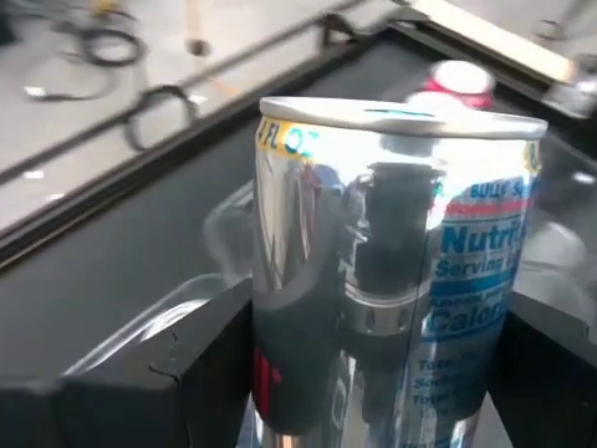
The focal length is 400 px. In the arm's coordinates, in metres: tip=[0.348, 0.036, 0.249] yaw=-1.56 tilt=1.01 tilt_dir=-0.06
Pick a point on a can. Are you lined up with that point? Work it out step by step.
Can: at (397, 249)
Where the gripper would land if lowered straight down: (362, 297)
Error right in the image ≈ -0.003 m
Error up in the image ≈ -0.014 m, ignoring height (the point only appears above the landing spot because of the viewpoint)
Image right, in the arm's axes = (cos(yaw), sin(yaw)) = (cos(-1.56), sin(-1.56)) = (0.011, -1.000)
Image up, in the arm's axes = (-sin(yaw), cos(yaw)) = (1.000, 0.011)
Move = error right × image right + error up × image up = -0.003 × (0.011, -1.000) + (-0.014) × (1.000, 0.011) = (-0.014, 0.003) m
Target = tip + move = (0.348, 0.036) + (-0.014, 0.003) = (0.334, 0.039) m
Length of the move = √((-0.014)² + 0.003²) = 0.014 m
Lined up (within 0.02 m)? 0.014 < 0.02, so yes
